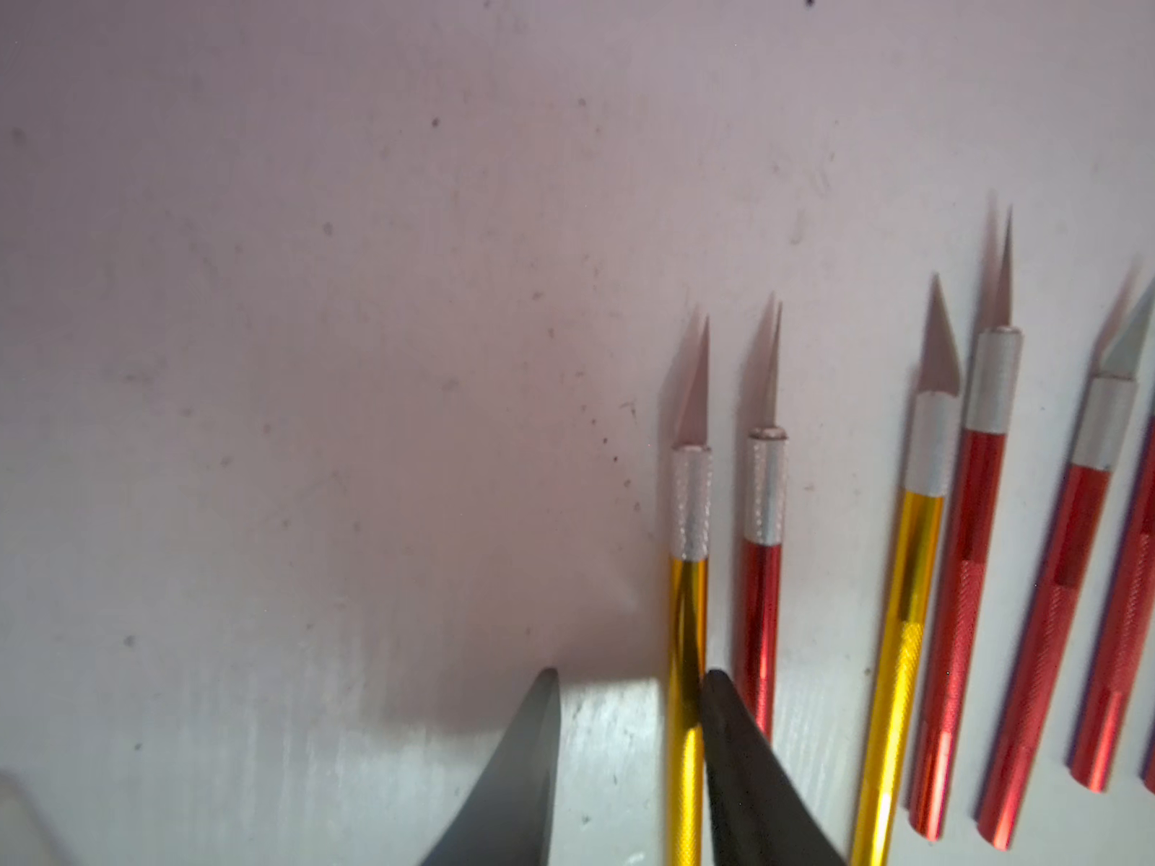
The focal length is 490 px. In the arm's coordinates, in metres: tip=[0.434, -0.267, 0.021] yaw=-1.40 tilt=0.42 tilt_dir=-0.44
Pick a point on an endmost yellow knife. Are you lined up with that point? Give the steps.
Endmost yellow knife: at (685, 638)
Going straight down, the gripper lands at: (623, 683)
Gap right in the picture ~ 0.013 m
Gap up in the picture ~ 0.010 m
Picture right, in the arm's axes = (cos(yaw), sin(yaw)) = (cos(-1.40), sin(-1.40)) = (0.170, -0.985)
Picture up, in the arm's axes = (-sin(yaw), cos(yaw)) = (0.985, 0.170)
Move = gap right * picture right + gap up * picture up = 0.013 * (0.170, -0.985) + 0.010 * (0.985, 0.170) = (0.012, -0.011) m
Goal = tip + move = (0.434, -0.267) + (0.012, -0.011) = (0.446, -0.278) m
Distance to move = sqrt(0.012**2 + (-0.011)**2) = 0.016 m
Lined up (within 0.02 m)? 0.016 < 0.02, so yes
